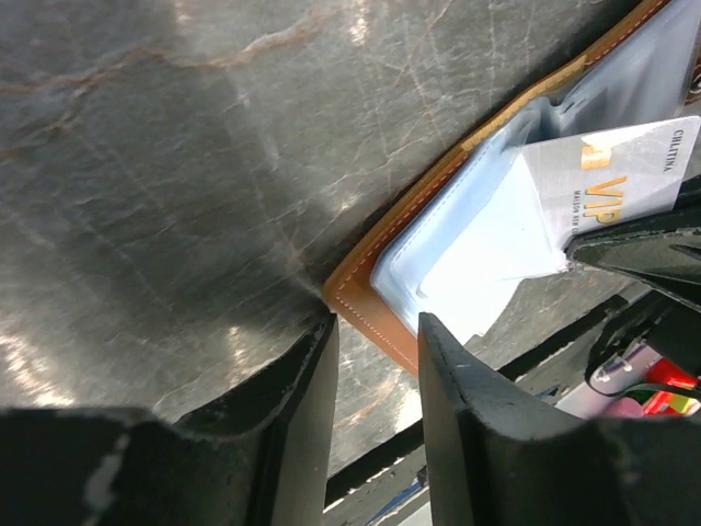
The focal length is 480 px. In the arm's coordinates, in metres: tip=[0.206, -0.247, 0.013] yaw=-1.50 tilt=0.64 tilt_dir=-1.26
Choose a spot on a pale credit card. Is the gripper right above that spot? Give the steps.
Pale credit card: at (606, 174)
Going straight down, the gripper lands at: (370, 316)
Gap right in the picture ≈ 0.078 m
Gap up in the picture ≈ 0.035 m
Picture right, in the arm's axes = (cos(yaw), sin(yaw)) = (cos(-1.50), sin(-1.50)) = (0.071, -0.997)
Picture up, in the arm's axes = (-sin(yaw), cos(yaw)) = (0.997, 0.071)
Move = gap right * picture right + gap up * picture up = 0.078 * (0.071, -0.997) + 0.035 * (0.997, 0.071) = (0.040, -0.075) m
Goal = tip + move = (0.206, -0.247) + (0.040, -0.075) = (0.246, -0.322) m
Distance to move = sqrt(0.040^2 + (-0.075)^2) = 0.085 m
Lined up (within 0.02 m)? 0.085 >= 0.02, so no
